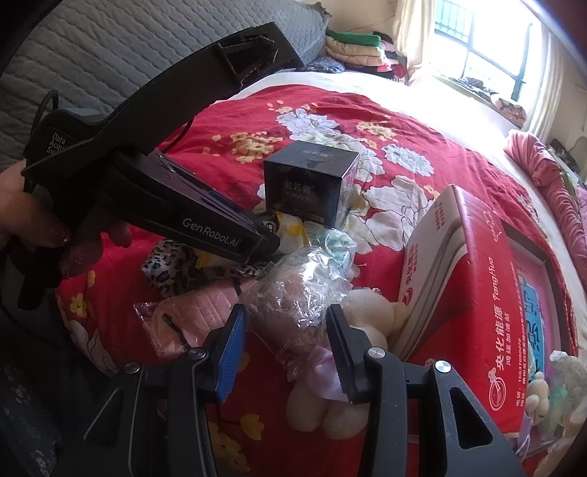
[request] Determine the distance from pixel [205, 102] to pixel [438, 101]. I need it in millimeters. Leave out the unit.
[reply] 1659
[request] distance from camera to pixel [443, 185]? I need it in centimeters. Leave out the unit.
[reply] 30.0
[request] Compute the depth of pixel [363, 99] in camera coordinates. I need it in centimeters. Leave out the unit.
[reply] 50.3
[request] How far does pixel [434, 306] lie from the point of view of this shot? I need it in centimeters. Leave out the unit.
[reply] 10.6
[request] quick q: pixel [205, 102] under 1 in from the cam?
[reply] no
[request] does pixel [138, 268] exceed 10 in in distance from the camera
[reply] no
